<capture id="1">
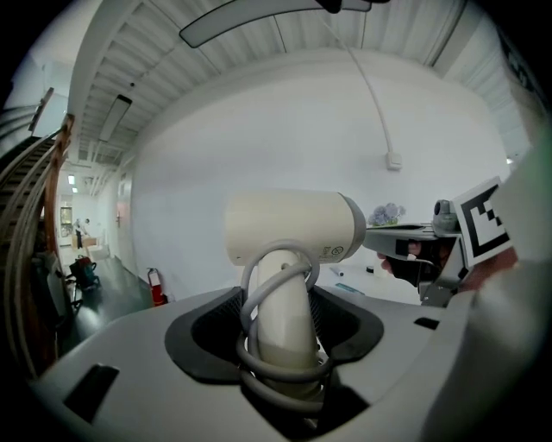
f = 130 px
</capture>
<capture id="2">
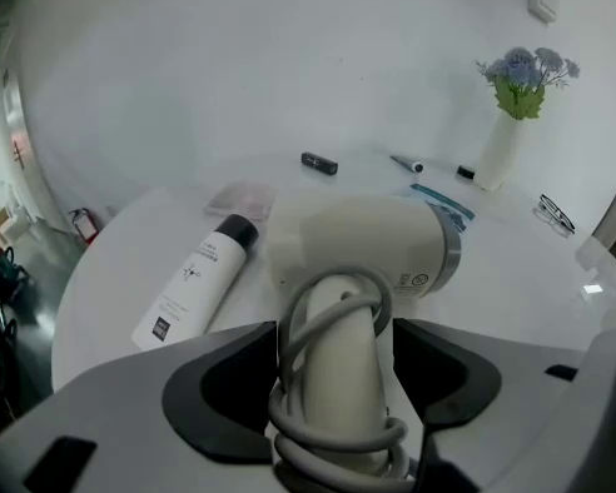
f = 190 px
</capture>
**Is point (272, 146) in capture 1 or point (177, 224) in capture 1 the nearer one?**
point (272, 146) in capture 1

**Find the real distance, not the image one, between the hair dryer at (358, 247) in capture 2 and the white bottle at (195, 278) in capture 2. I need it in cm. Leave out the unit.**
11.1

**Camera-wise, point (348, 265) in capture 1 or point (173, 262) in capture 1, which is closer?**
point (348, 265) in capture 1

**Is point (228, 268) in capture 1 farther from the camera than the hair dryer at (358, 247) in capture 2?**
Yes

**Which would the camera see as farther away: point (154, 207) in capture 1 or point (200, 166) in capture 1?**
point (154, 207) in capture 1

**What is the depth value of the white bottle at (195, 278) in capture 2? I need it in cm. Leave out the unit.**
12.5

